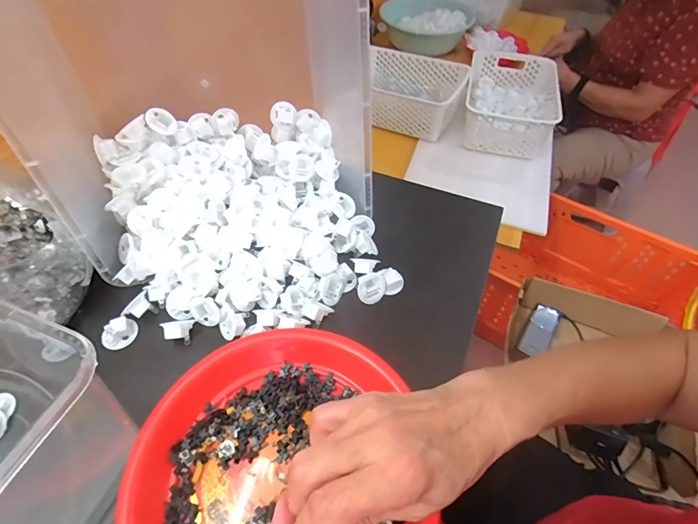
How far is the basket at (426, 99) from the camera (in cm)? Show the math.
Opposite edges: (370, 74), (465, 93)
Actual span ≈ 25.1 cm
Span in pixels = √((465 − 370)² + (93 − 74)²) = 97 px
Focal length ≈ 390 px
Depth = focal length × actual span ÷ span in pixels = 390 × 25.1 ÷ 97 = 100.9 cm
